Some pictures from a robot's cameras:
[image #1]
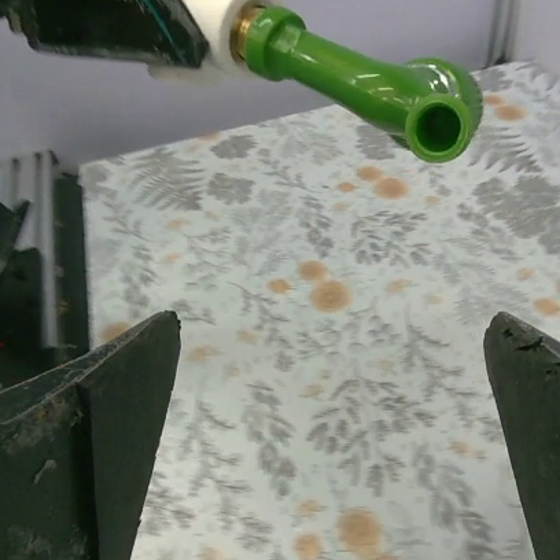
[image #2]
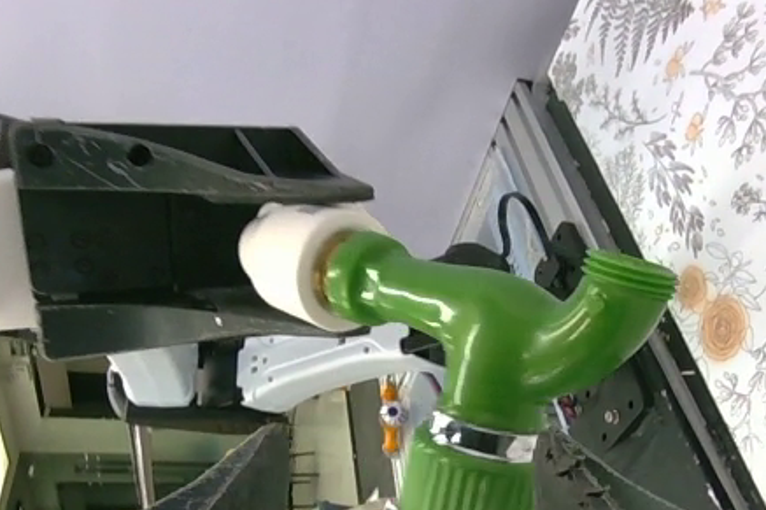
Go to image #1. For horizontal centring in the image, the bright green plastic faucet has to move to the left.
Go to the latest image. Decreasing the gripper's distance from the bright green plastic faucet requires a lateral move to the right.
